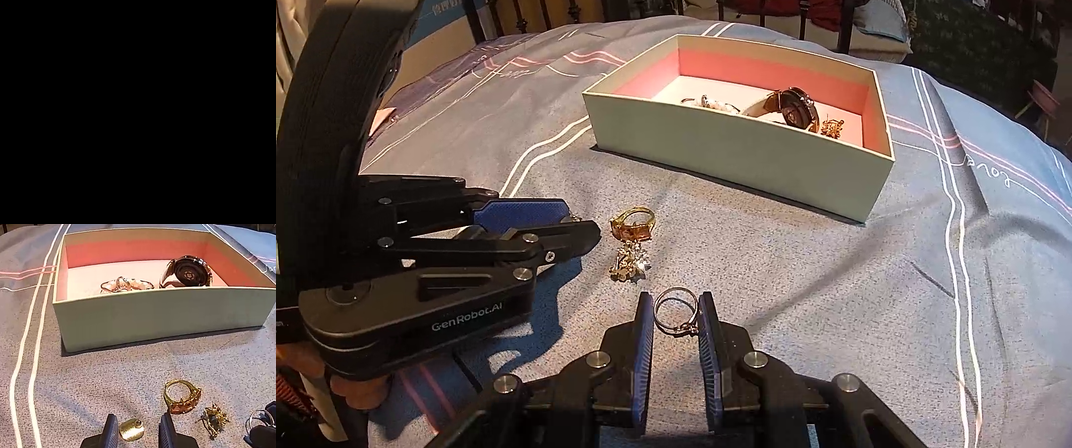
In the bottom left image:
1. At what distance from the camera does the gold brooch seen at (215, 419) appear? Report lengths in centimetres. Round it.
Estimated at 12 centimetres.
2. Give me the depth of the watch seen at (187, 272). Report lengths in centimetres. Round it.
It's roughly 22 centimetres from the lens.
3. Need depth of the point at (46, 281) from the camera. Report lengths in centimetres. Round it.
Looks like 23 centimetres.
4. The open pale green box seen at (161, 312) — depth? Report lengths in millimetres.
It's 155 millimetres away.
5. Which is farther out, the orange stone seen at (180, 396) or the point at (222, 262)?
The point at (222, 262) is the farther one.
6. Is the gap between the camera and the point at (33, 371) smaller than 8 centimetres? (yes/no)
no
